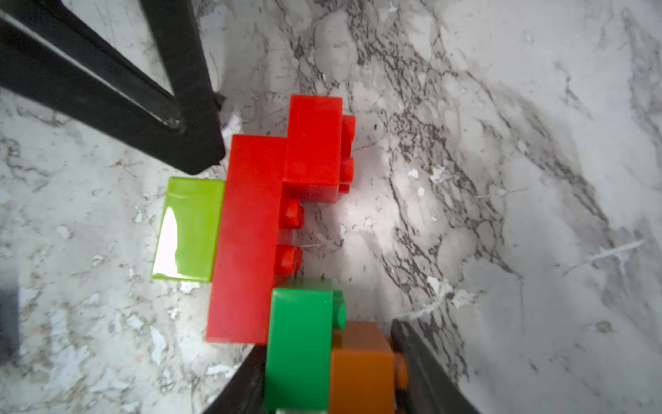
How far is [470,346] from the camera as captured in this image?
10.1 centimetres

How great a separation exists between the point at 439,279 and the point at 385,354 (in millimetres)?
48

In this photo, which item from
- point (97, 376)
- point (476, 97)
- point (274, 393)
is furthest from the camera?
point (476, 97)

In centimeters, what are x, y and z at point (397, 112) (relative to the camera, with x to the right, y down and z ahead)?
(3.3, -4.4, 11.9)

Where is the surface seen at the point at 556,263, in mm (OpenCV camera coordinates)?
(105, 25, 108)

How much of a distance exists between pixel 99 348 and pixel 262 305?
82 mm

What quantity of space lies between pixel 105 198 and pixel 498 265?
7.26 inches

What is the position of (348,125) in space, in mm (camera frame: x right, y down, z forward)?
(6, -30, 92)

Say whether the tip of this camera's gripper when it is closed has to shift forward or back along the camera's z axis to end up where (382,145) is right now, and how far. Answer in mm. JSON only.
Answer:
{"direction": "forward", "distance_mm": 20}

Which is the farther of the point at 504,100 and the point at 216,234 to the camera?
the point at 504,100

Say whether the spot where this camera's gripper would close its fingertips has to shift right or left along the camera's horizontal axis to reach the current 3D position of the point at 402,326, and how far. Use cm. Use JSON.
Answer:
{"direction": "right", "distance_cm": 2.7}

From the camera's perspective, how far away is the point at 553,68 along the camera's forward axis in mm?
126

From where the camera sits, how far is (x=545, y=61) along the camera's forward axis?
0.13 meters

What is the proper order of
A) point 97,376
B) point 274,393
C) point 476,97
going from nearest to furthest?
1. point 274,393
2. point 97,376
3. point 476,97

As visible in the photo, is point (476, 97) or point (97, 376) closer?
point (97, 376)

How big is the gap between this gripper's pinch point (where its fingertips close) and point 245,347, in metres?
0.04

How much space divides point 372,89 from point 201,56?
0.269ft

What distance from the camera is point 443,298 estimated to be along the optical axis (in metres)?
0.10

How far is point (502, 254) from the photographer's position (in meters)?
0.11

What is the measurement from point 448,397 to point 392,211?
0.07 meters

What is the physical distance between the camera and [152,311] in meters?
0.10

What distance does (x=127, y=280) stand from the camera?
0.333 feet

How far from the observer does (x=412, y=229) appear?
10.9cm

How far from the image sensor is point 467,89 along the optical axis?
123 mm

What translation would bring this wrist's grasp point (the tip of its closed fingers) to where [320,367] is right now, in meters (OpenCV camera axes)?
(-0.004, -0.005, -0.025)

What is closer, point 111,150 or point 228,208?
point 228,208

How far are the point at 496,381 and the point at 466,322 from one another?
0.081ft
